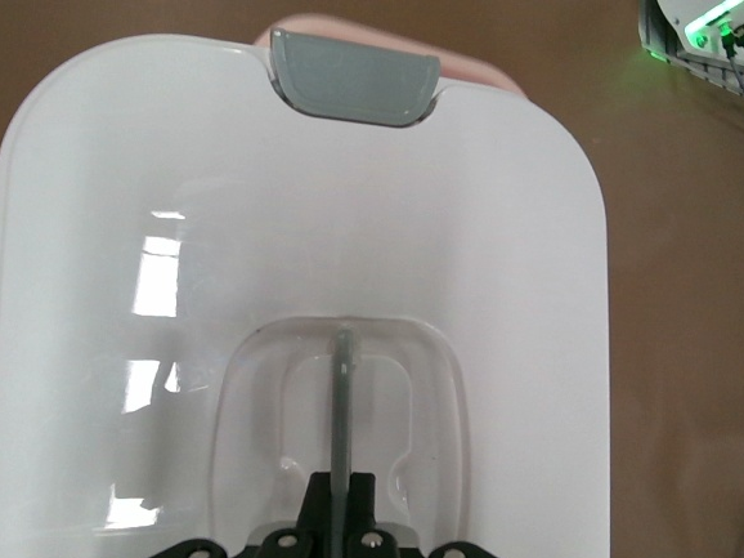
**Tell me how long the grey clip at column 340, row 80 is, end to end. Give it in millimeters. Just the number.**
57

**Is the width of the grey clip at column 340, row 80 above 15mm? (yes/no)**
yes

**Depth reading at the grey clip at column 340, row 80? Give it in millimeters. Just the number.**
174

